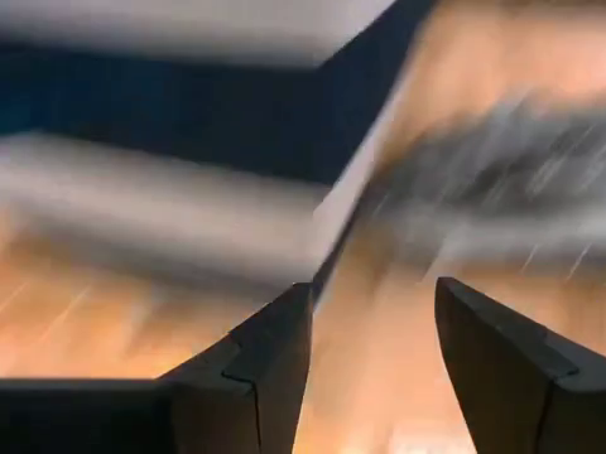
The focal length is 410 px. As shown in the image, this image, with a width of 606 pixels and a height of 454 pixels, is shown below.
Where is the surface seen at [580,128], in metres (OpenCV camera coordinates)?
(0.274, -0.098, 0.381)

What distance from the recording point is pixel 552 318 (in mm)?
267

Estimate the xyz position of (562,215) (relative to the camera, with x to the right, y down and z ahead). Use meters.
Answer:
(0.215, -0.010, 0.320)

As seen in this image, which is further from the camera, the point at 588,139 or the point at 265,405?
the point at 588,139

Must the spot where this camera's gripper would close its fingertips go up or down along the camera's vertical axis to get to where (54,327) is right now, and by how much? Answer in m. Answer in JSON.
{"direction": "down", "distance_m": 0.050}

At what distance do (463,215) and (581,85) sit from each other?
0.823 ft

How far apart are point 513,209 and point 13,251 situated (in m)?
0.406

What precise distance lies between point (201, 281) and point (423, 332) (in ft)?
0.532

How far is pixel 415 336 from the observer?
0.875 feet

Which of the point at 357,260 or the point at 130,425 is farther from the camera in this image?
the point at 357,260

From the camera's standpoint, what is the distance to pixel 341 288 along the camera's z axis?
11.50 inches

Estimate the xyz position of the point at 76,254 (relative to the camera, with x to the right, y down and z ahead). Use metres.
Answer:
(-0.175, 0.021, 0.331)

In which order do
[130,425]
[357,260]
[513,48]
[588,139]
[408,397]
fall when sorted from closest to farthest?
[130,425] < [408,397] < [357,260] < [588,139] < [513,48]

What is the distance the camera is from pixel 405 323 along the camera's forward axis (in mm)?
273

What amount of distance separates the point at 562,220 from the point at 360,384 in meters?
0.215

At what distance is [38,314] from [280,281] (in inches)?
6.98

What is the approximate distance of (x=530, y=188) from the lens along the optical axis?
0.338m

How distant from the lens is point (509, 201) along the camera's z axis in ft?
1.084

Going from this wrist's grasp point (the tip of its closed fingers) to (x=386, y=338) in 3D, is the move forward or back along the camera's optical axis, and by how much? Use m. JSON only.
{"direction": "forward", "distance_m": 0.160}

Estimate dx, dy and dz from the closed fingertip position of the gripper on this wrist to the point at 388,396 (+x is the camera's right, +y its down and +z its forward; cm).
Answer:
(3.3, 8.4, 13.6)

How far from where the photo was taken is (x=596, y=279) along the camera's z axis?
28.3cm

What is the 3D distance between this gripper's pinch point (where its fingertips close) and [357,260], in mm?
198

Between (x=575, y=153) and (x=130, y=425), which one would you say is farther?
(x=575, y=153)

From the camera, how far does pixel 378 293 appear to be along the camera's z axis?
0.288 meters

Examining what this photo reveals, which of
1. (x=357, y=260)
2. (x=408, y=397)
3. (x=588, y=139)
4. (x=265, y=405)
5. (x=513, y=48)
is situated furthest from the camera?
(x=513, y=48)

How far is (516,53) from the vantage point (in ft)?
1.543

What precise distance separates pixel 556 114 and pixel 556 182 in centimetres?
10.2
